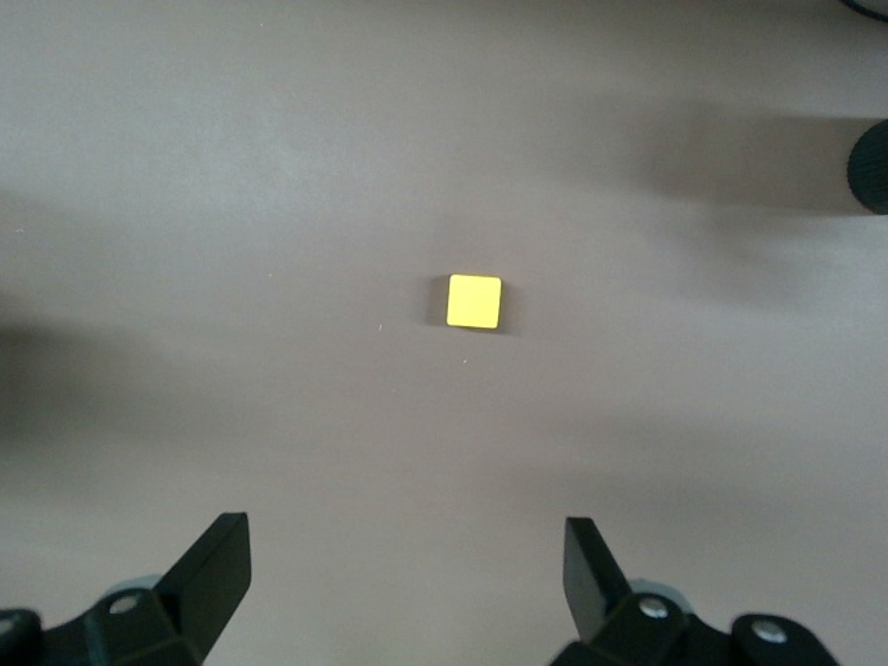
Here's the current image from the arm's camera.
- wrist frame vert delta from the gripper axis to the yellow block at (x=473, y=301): 5.0 centimetres up
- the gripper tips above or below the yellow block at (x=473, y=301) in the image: below
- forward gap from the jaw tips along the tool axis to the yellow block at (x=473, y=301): 36.9 centimetres
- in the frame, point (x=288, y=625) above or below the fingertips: below
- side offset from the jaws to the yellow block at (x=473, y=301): 4.0 centimetres to the right
